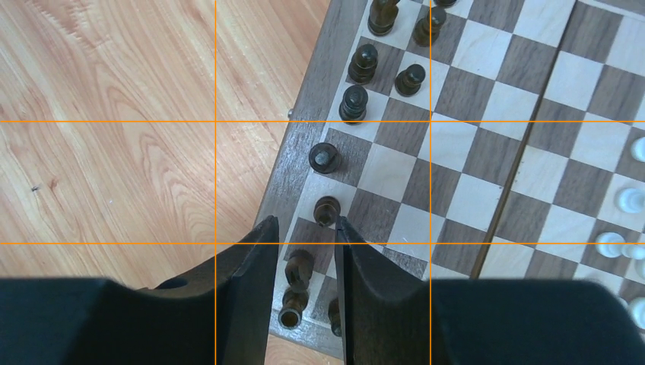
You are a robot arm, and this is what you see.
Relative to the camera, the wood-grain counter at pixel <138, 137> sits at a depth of 9.5 in.
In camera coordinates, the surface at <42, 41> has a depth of 9.5 in.
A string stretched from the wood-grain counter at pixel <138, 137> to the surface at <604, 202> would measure 12.6 in.
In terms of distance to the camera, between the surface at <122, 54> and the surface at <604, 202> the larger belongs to the surface at <122, 54>.
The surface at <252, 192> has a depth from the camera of 9.5 in.
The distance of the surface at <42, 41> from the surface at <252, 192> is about 7.6 in.
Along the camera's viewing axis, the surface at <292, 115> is 8.4 in out.
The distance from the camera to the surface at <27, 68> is 9.6 in.
